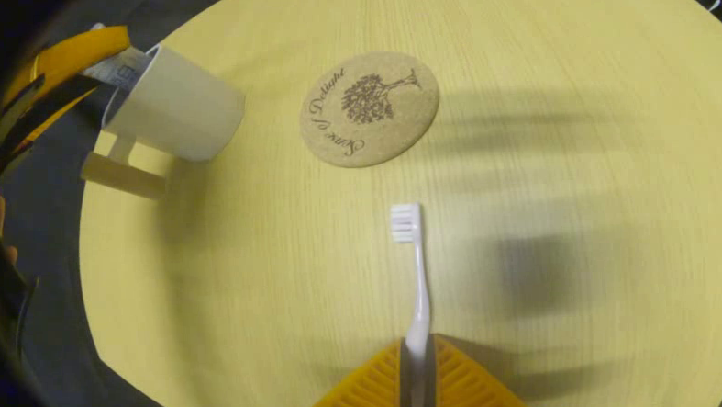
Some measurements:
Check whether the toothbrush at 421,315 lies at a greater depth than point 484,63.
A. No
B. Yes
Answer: A
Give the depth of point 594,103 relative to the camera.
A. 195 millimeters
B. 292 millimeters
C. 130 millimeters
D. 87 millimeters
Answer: C
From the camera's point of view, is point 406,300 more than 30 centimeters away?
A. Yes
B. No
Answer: B
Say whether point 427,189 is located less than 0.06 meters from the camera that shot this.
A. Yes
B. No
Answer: B
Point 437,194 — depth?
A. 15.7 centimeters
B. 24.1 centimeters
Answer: A
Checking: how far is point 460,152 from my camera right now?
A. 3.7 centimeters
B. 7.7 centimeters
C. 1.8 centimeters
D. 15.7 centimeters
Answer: D
